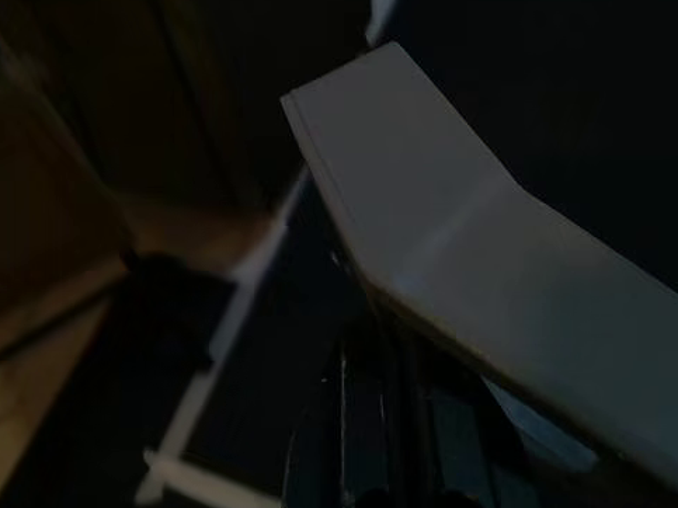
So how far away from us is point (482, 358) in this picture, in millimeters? ~69 millimeters
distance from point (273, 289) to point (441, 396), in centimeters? ~76.0 centimeters
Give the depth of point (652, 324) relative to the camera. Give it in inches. ~2.8 inches
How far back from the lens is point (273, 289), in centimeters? ~82.3 centimeters
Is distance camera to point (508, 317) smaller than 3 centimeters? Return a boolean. False
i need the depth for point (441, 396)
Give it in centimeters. ~7.1 centimeters
